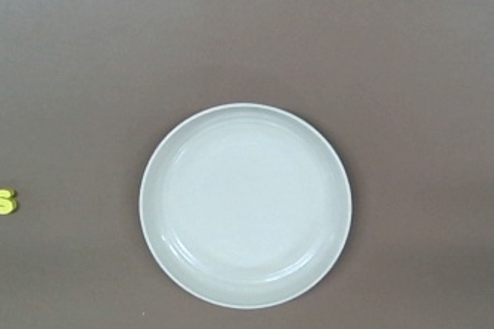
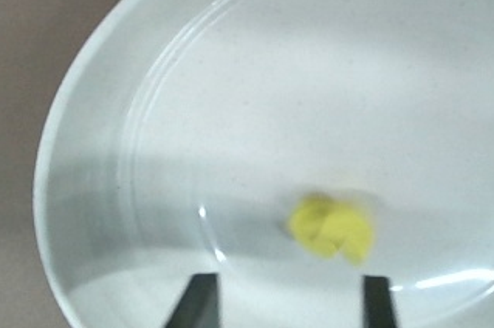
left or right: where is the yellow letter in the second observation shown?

right

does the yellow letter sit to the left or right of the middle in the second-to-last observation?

left

